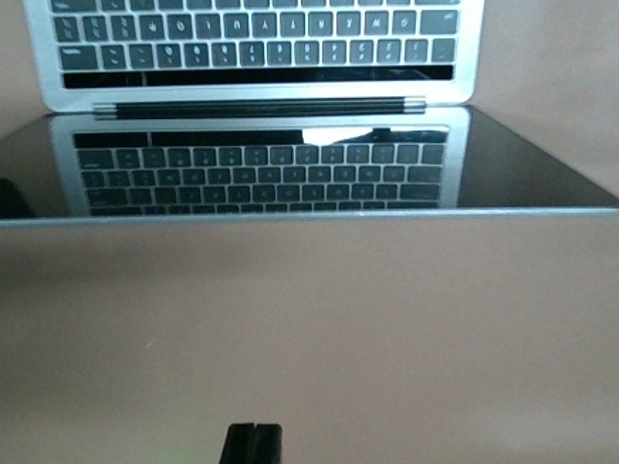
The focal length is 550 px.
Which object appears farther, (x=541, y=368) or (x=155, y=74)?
(x=541, y=368)

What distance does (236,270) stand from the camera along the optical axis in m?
0.45

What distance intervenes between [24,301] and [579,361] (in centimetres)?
49.3

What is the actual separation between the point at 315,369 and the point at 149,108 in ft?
0.87

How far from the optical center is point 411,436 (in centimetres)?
53.0

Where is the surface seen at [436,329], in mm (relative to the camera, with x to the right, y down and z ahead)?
(111, 86, 484)

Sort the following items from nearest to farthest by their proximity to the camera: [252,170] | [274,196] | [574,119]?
1. [274,196]
2. [252,170]
3. [574,119]

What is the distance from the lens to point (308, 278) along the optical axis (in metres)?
0.46

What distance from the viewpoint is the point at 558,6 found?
0.39m

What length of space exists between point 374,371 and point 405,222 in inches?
5.76

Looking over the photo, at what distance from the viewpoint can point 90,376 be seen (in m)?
0.48

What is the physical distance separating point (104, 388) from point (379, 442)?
26.6 cm

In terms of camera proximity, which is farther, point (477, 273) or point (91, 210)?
point (477, 273)

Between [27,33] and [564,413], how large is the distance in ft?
1.84

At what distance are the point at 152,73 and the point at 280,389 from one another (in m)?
0.29

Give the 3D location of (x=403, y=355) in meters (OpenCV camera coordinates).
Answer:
(0.084, 0.111, 0.492)

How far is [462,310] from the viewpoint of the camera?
1.566 ft

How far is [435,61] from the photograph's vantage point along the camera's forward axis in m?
0.39

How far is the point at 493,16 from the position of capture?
1.265 feet

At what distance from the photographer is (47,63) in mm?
372

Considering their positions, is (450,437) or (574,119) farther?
(450,437)

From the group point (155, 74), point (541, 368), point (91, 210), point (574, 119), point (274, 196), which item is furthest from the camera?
point (541, 368)

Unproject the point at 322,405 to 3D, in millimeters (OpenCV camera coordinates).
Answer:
(12, 162, 508)
